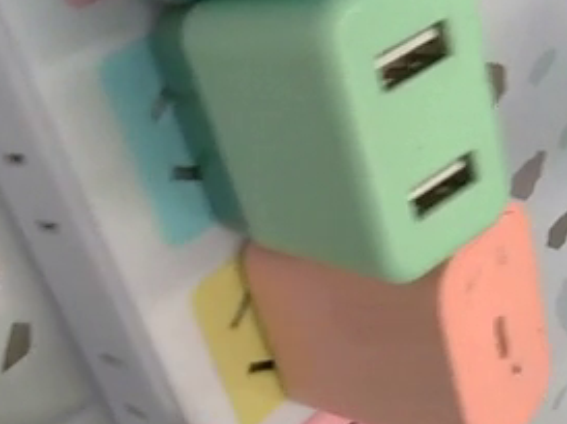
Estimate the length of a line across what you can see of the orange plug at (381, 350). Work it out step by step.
True size ≈ 5.0 cm
Edge pixels: (275, 368), (545, 324)
Apparent size = sqrt((545 - 275)^2 + (368 - 324)^2) = 274 px
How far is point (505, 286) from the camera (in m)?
0.13
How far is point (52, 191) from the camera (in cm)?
12.8
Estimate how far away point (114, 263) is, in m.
0.13
